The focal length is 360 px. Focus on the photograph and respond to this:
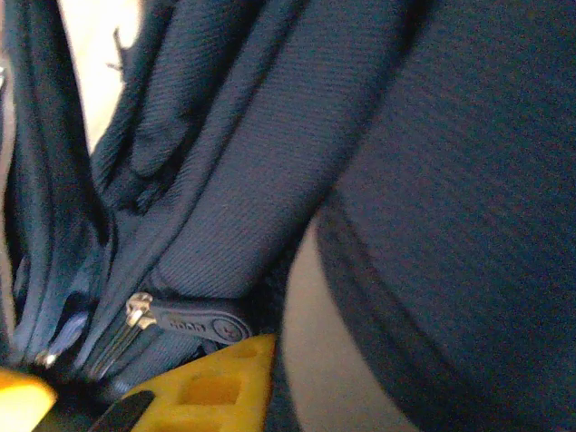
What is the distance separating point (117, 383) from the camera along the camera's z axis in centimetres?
14.1

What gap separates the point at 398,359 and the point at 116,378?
0.128 metres

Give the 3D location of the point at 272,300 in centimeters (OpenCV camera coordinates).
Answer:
(-0.5, 2.5, 10.6)

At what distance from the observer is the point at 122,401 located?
0.061 meters

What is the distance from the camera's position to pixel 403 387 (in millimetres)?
57

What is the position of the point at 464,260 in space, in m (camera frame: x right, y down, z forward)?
(0.026, 0.007, 0.052)

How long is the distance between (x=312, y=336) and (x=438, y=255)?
1.12 inches

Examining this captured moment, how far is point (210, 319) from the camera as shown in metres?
0.102

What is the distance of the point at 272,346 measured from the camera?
0.271 ft

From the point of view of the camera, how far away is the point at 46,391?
0.526 feet

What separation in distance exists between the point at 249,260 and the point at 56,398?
0.134 meters

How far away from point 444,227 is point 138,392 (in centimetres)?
6.0

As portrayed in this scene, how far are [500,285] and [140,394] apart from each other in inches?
2.44

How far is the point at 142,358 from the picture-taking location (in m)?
0.131

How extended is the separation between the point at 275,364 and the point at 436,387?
3.4 centimetres

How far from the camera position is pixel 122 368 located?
139 millimetres

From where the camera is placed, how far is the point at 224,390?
7.1 centimetres

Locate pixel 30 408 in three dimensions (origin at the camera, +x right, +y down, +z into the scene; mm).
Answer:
(-115, 86, 157)
